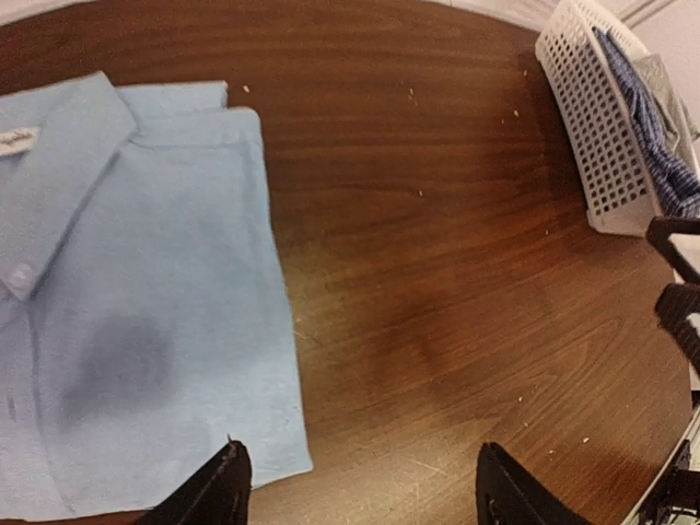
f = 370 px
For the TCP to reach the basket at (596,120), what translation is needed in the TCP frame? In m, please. right 0.256, up 0.107 and forward 0.302
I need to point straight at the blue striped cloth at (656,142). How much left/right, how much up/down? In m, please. right 0.261 and up 0.094
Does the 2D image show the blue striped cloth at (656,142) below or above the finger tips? above
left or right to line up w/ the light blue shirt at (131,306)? left
